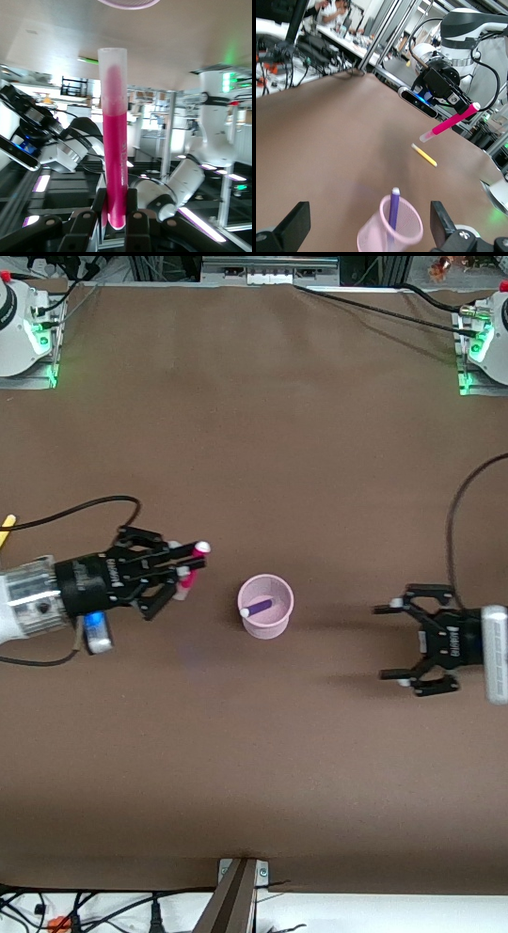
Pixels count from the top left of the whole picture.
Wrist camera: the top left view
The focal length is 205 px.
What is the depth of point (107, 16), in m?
0.48
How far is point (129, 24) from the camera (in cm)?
51.5
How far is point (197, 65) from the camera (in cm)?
79.9
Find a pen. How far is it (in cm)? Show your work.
Location: (115, 131)
Edges: (103, 138), (127, 138)
Size in pixels = 127 - 103 = 24 px
Physical size ~ 1.5 cm
Distance = focal length * physical size / size in pixels = 205 * 1.5 / 24 = 12.8 cm
